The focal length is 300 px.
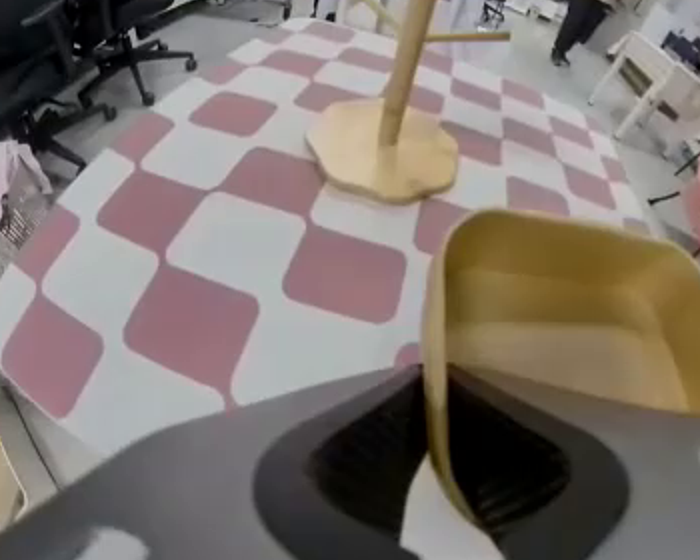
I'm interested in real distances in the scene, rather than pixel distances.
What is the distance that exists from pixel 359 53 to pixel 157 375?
1.554 ft

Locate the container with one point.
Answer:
(589, 335)

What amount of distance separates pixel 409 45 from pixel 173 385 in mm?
289

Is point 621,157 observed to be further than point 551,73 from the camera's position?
No

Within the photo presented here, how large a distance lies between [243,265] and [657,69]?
265.1cm

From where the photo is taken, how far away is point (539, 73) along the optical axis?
1.94m

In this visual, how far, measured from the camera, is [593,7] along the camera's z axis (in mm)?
1508

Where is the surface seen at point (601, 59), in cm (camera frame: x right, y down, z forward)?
(359.5, -321.2, 268.4)

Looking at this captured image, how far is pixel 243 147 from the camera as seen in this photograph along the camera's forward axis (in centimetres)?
27.4

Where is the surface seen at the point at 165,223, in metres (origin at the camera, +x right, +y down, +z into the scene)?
(-0.148, -0.040, 0.229)

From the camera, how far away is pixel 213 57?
57.56 inches

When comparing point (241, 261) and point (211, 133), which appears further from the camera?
point (211, 133)

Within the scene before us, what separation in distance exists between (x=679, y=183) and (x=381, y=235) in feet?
9.68

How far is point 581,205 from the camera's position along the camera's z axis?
280mm

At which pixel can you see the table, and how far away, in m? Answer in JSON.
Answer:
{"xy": [239, 255], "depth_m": 0.224}

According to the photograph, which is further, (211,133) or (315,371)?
(211,133)

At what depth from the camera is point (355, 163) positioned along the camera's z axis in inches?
10.48

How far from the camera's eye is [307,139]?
28.0 centimetres

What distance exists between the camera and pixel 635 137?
1.65 meters
